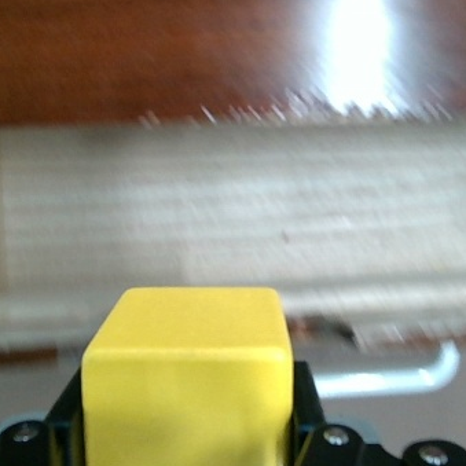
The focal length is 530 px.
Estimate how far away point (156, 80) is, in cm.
20.3
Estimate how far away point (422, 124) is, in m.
0.30
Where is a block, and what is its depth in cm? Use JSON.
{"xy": [186, 366], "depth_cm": 12.4}
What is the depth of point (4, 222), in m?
0.29
